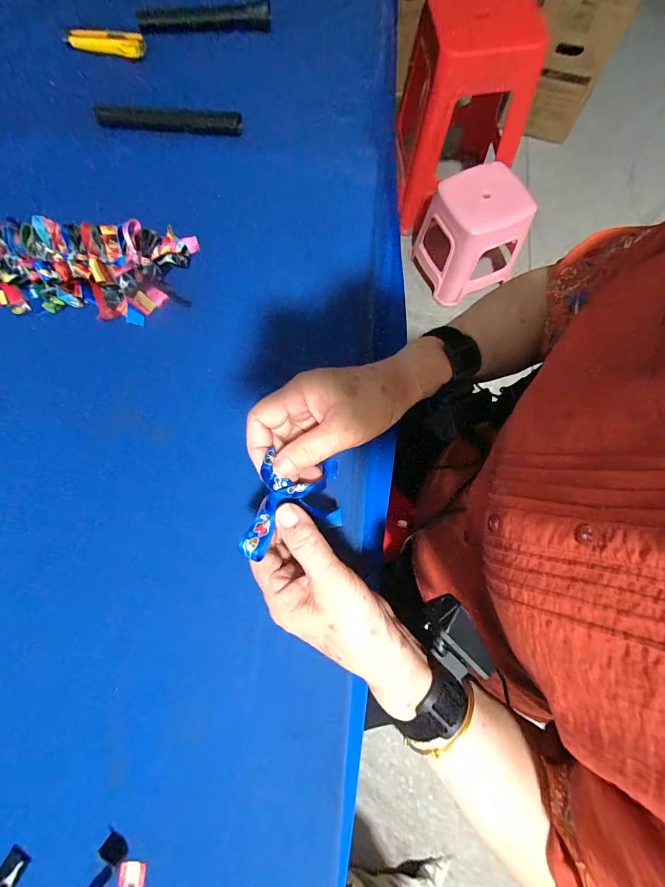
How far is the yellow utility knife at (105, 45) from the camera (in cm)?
56.8
